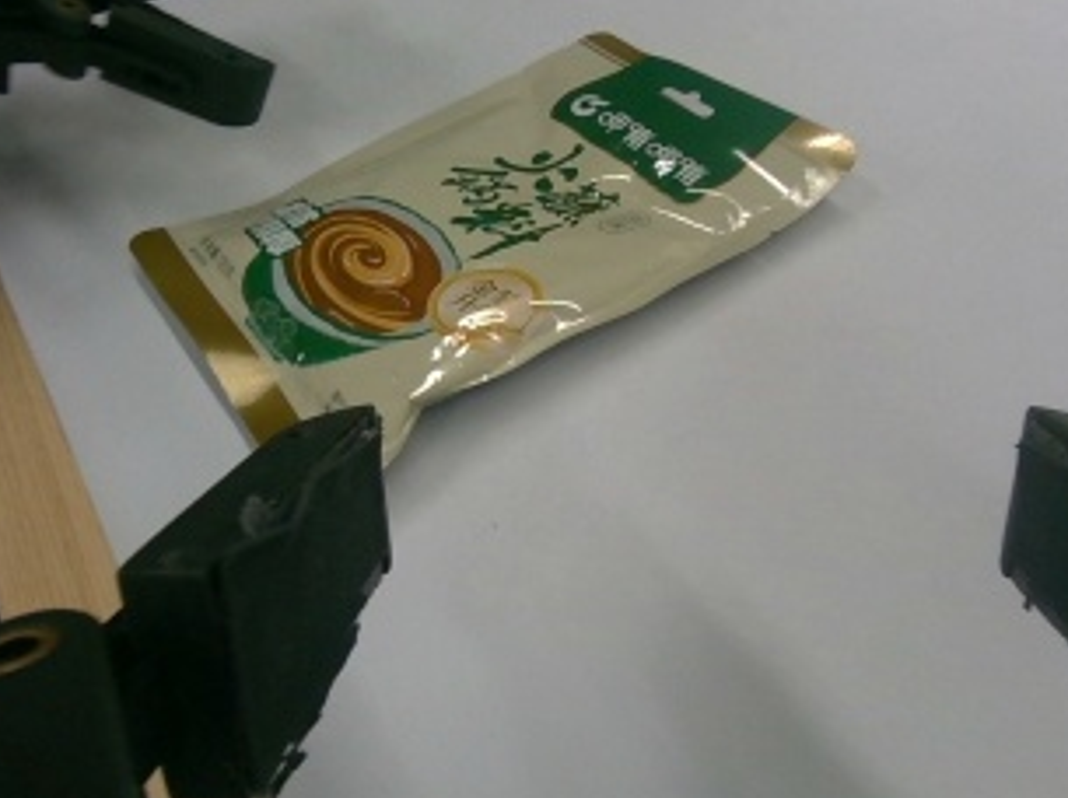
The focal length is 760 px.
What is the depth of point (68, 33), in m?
0.19
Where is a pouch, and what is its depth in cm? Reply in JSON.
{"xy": [467, 246], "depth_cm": 21.3}
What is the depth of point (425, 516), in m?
0.18
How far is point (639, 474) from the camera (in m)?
0.18
